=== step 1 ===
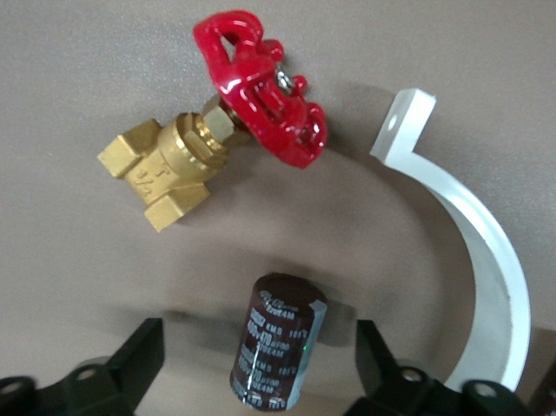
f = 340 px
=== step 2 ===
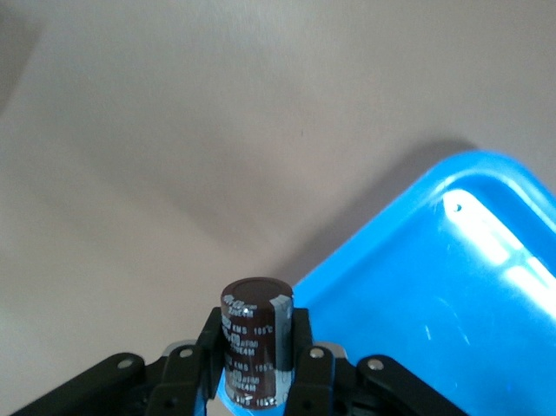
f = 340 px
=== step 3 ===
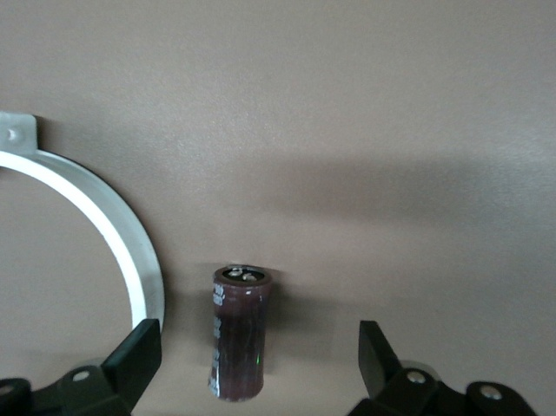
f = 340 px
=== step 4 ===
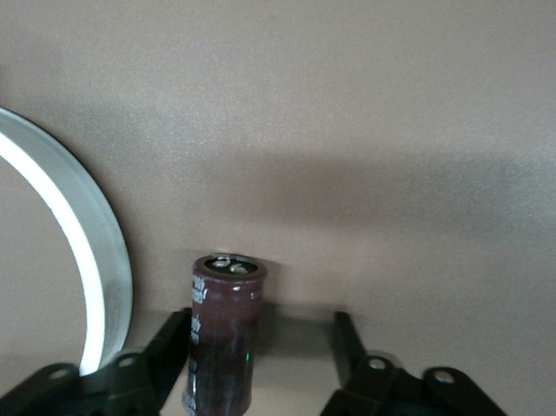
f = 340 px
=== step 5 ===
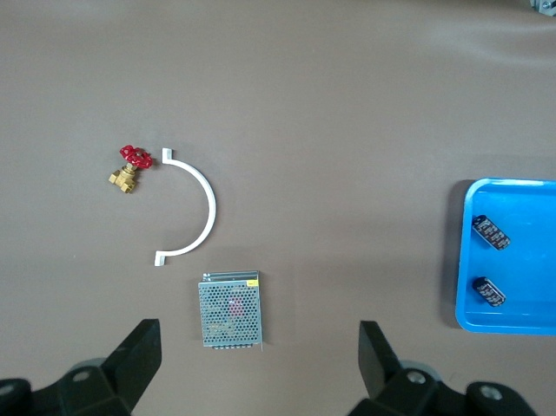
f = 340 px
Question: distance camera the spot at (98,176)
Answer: 575 mm

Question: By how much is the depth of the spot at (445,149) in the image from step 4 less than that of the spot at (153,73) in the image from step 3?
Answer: 38 mm

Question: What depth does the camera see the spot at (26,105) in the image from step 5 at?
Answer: 565 mm

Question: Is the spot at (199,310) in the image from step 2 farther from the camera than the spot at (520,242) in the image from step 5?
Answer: no

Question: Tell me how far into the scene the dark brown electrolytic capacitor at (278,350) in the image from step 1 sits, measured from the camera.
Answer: 123 mm

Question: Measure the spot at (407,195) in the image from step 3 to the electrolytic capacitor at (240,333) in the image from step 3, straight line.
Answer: 106 mm

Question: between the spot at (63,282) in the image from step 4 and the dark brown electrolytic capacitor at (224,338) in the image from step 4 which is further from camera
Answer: the spot at (63,282) in the image from step 4

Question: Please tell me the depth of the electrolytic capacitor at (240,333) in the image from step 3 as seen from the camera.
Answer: 159 mm

